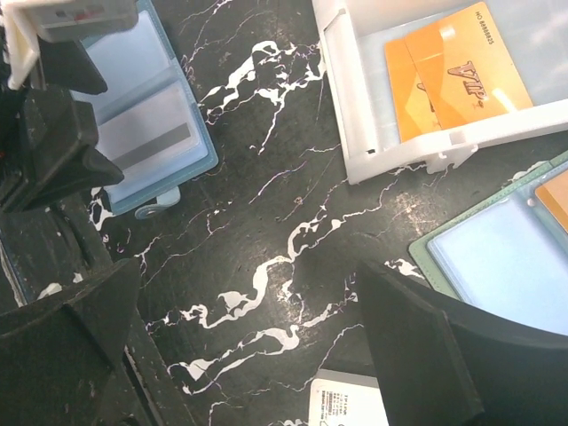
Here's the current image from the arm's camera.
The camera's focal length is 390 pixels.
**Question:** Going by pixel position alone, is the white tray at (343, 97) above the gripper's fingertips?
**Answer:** Yes.

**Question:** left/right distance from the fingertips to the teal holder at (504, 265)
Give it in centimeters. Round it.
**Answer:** 16 cm to the right, roughly.

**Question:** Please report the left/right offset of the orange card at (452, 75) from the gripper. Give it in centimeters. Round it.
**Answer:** For the orange card at (452, 75): 14 cm to the right.

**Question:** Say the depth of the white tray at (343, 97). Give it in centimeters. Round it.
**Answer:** 25 cm or so.

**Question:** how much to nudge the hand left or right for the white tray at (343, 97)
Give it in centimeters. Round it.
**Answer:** It's 6 cm to the right.

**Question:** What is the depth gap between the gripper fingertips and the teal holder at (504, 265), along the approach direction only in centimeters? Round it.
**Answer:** Something like 5 cm.

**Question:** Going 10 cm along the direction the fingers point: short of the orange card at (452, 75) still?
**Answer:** yes

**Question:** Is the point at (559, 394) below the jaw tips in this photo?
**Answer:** Yes.

